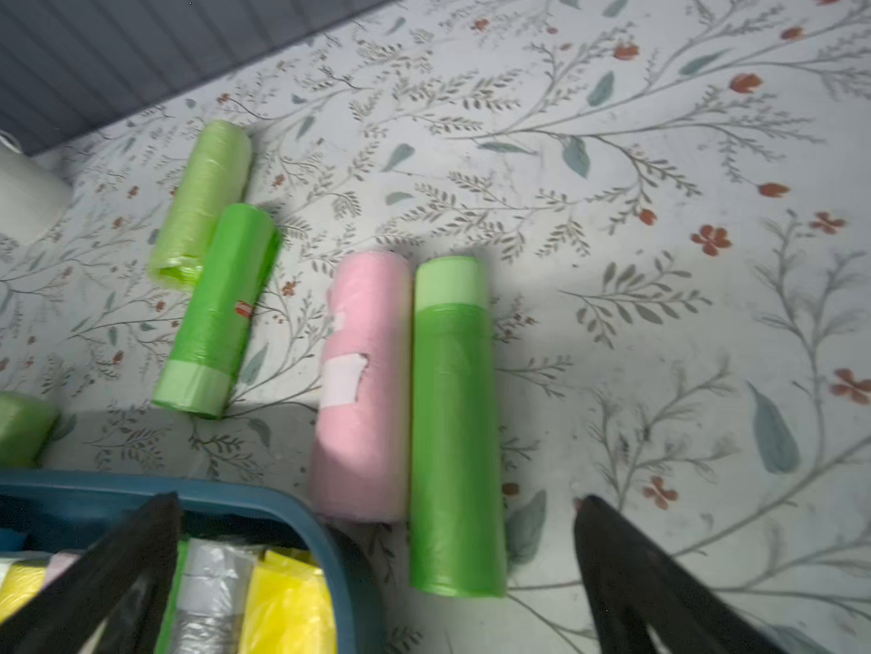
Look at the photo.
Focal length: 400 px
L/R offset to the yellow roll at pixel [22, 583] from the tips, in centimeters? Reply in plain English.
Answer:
The TCP must translate sideways to align with the yellow roll at pixel [22, 583], by 20.5 centimeters to the left.
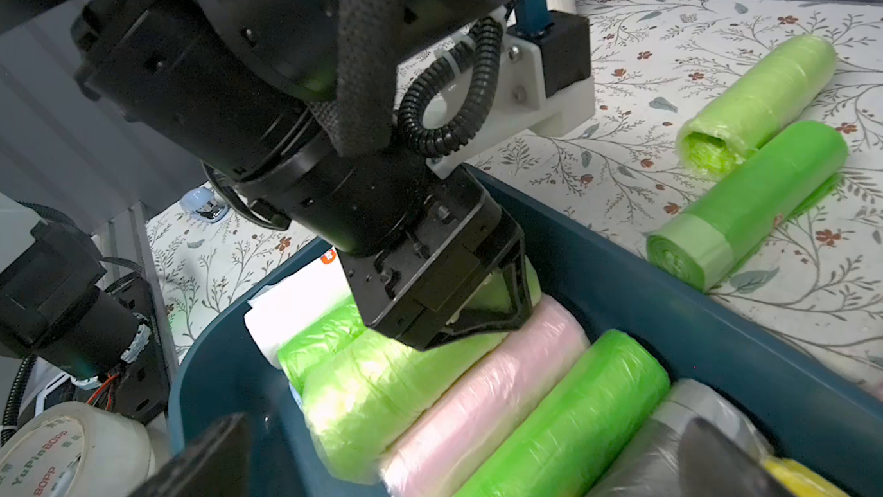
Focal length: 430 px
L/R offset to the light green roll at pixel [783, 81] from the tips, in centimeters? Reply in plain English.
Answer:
The TCP must translate sideways to align with the light green roll at pixel [783, 81], by 24.2 centimeters to the right.
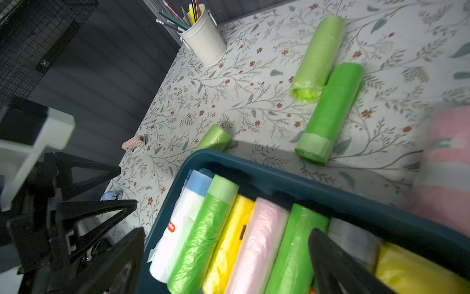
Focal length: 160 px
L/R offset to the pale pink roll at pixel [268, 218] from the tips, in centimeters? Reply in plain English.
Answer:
The TCP must translate sideways to align with the pale pink roll at pixel [268, 218], by 5.1 centimeters to the right.
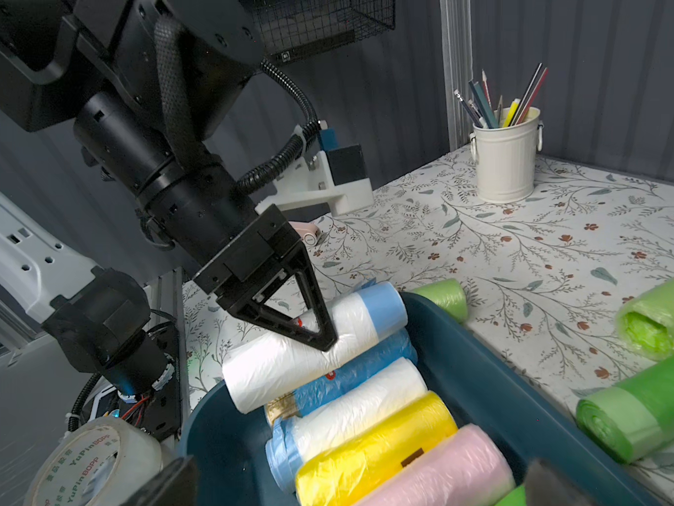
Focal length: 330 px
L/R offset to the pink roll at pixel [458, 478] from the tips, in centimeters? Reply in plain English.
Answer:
The TCP must translate sideways to align with the pink roll at pixel [458, 478], by 6.1 centimeters to the right.
